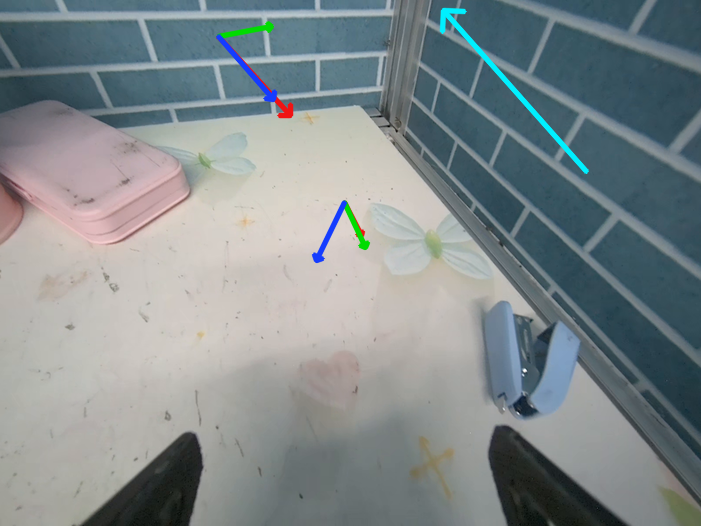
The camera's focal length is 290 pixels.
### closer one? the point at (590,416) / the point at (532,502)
Should be the point at (532,502).

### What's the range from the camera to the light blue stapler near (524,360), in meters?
The camera is 0.168 m from the light blue stapler near (524,360).

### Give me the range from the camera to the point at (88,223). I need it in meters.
Around 0.207 m.

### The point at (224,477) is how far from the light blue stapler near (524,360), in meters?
Estimated: 0.168 m.

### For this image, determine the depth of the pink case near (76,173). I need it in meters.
The camera is 0.226 m from the pink case near (76,173).

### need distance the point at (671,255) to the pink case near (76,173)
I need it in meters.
That's roughly 0.428 m.

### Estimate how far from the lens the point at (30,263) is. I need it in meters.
Looks like 0.207 m.

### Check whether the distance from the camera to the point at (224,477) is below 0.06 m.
No

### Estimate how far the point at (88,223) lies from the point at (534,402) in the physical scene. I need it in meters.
0.302 m

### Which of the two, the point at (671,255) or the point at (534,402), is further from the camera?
Farther: the point at (671,255)

